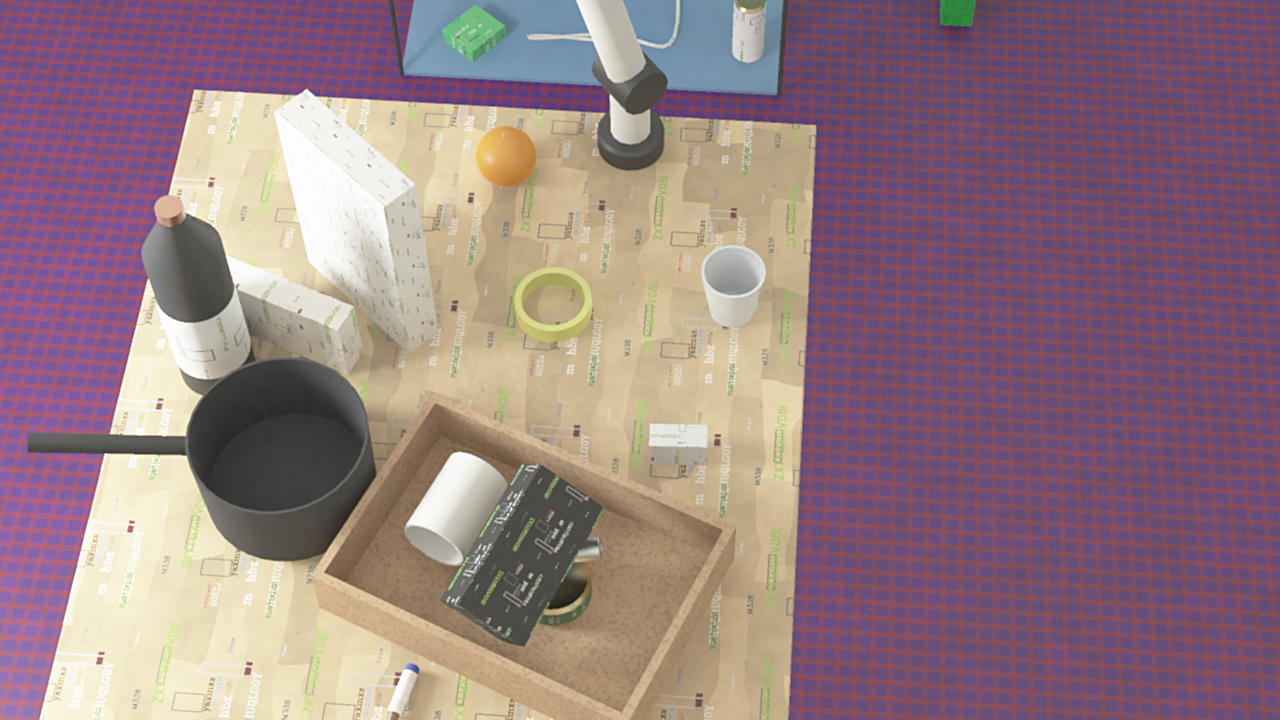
range to the box at (522, 554) - 231 centimetres
range to the cup at (732, 284) - 263 centimetres
farther from lens, the spot at (1016, 390) or the spot at (514, 446) - the spot at (1016, 390)
